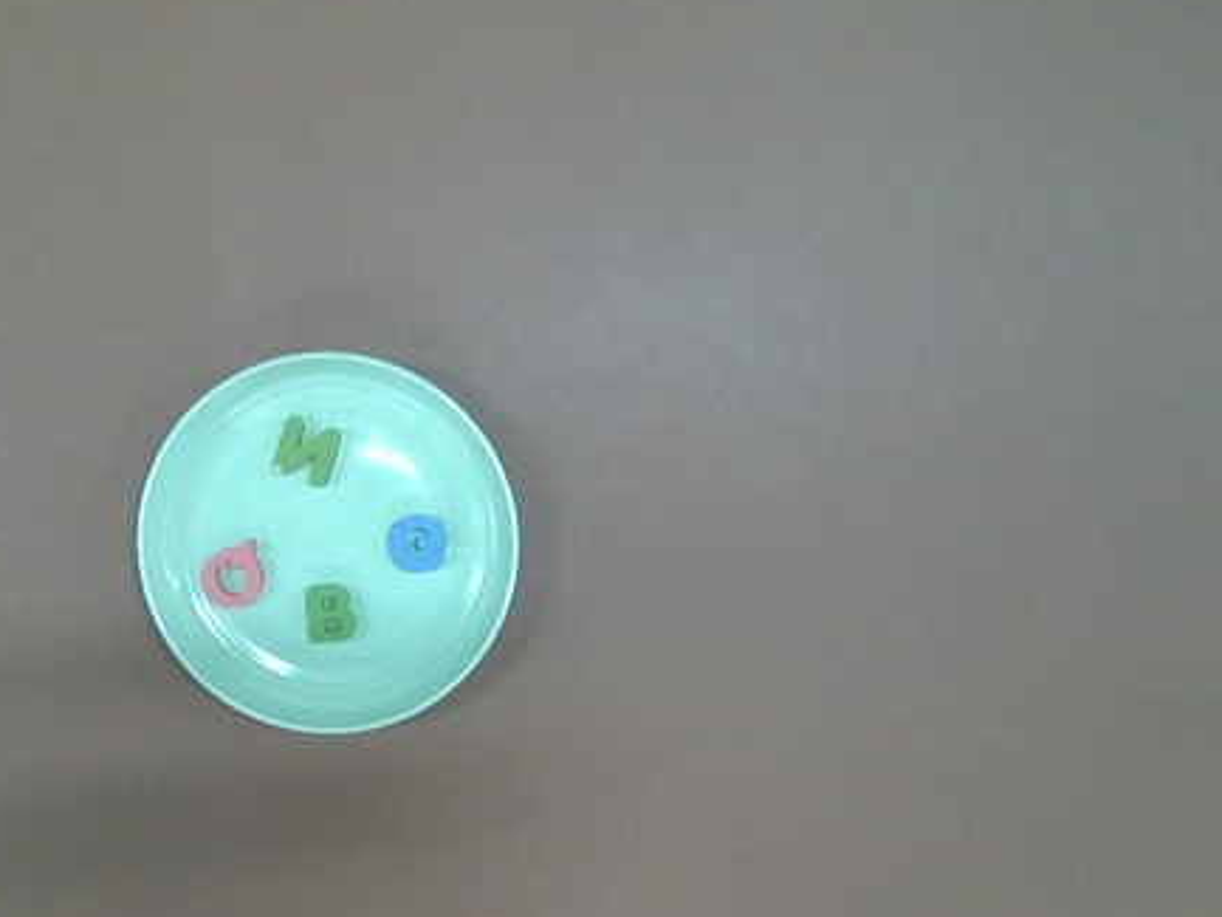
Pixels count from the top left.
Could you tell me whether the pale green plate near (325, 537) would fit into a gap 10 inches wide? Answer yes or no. Yes
